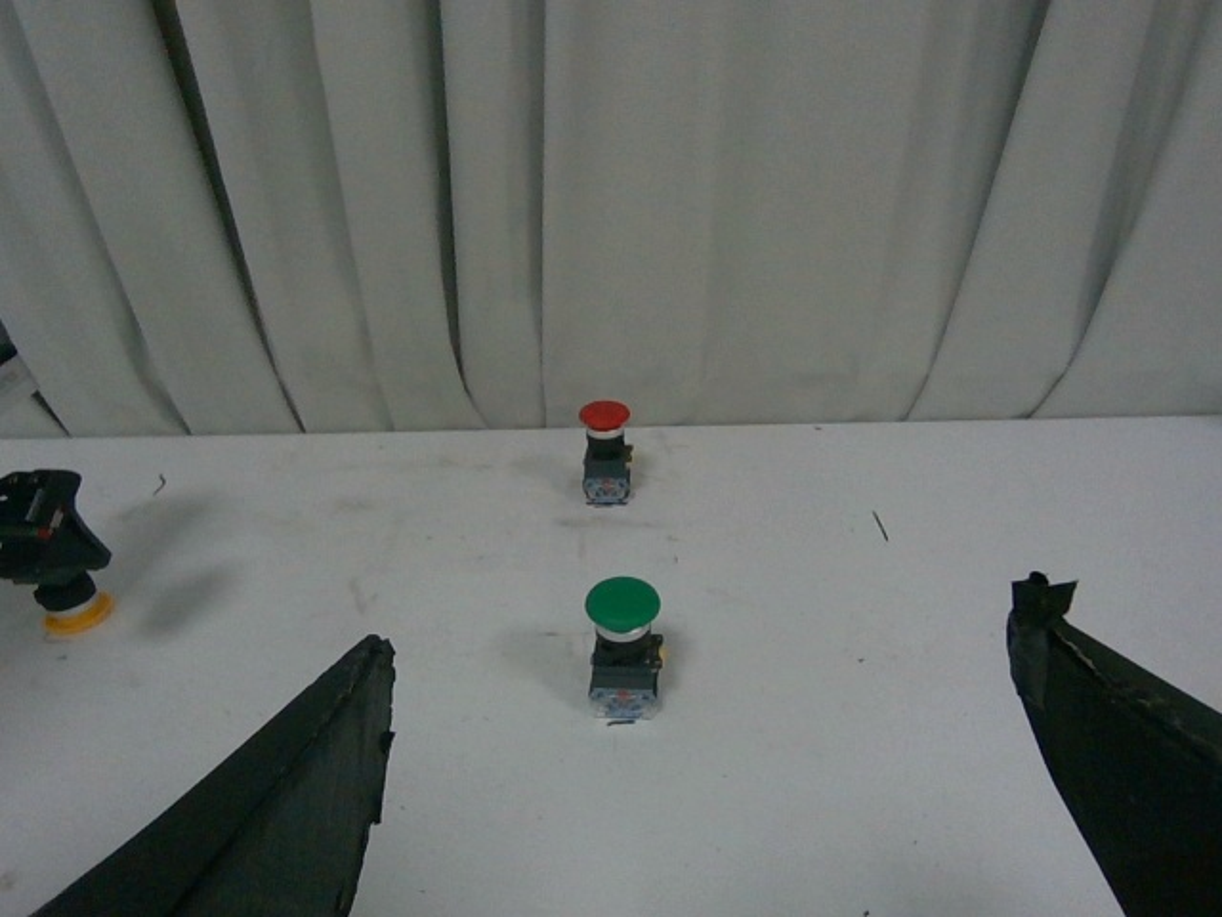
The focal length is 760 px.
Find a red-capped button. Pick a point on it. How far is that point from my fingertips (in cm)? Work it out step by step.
Where the fingertips would meet: at (672, 638), depth ~ 10.0 cm
Red-capped button: at (600, 415), depth ~ 57.0 cm
Forward = object depth - fingertip depth = 57.0 - 10.0 = 47.0 cm
Right of the fingertips ~ -1.7 cm
Down from the fingertips ~ -6.2 cm
Straight-line distance = sqrt(forward**2 + right**2 + down**2) = sqrt(47.0**2 + (-1.7)**2 + (-6.2)**2) = 47.4 cm
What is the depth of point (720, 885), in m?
0.34
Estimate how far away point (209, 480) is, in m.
0.65
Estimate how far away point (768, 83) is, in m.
0.53
